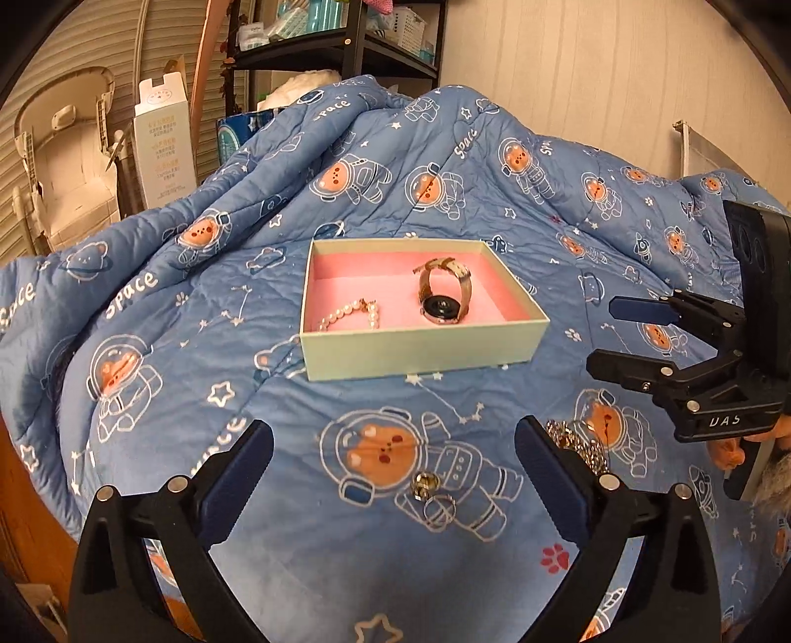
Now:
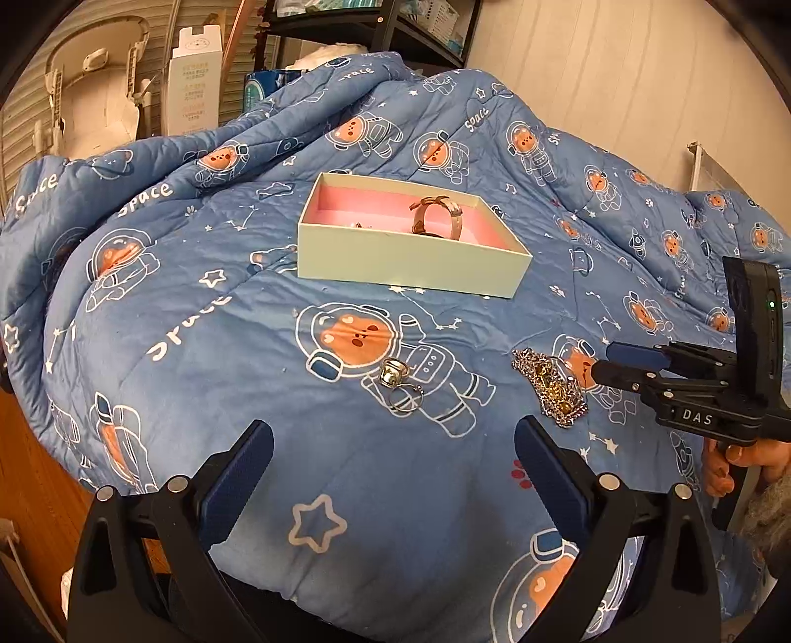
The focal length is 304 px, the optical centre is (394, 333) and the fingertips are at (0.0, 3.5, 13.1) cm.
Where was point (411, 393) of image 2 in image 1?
[444, 503]
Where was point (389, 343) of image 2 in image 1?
[415, 452]
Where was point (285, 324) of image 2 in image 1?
[309, 448]
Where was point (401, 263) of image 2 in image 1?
[414, 354]
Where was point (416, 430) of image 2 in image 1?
[452, 541]
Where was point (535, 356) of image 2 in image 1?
[559, 427]
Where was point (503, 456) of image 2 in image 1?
[533, 548]
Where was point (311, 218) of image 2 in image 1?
[311, 303]
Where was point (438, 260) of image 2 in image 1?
[453, 346]
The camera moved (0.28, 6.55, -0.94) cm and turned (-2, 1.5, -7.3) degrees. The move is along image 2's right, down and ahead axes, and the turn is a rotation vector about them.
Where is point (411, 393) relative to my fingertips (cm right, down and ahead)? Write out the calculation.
Match in image 1: (444, 503)
Lens distortion: too large to triangulate
Estimated depth ≈ 17.4 cm
Right of the camera = (x − centre x) × depth ÷ focal length = (411 − 394) × 17.4 ÷ 304 = 1.0 cm
Down from the camera = (y − centre y) × depth ÷ focal length = (393 − 333) × 17.4 ÷ 304 = 3.4 cm
Offset = (right, down, depth) − fingertips = (1.0, 3.4, 17.4) − (0.0, 3.5, 13.1) = (1.0, -0.1, 4.3) cm
Would the fingertips close on that exact spot? no
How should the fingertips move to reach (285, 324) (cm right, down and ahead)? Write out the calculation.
Match in image 1: (309, 448)
Lens distortion: too large to triangulate
Estimated depth ≈ 19.0 cm
Right of the camera ≈ -7.1 cm
Down from the camera ≈ -0.5 cm
Offset = (right, down, depth) − fingertips = (-7.1, -0.5, 19.0) − (0.0, 3.5, 13.1) = (-7.1, -4.0, 5.9) cm
Would the fingertips close on that exact spot? no
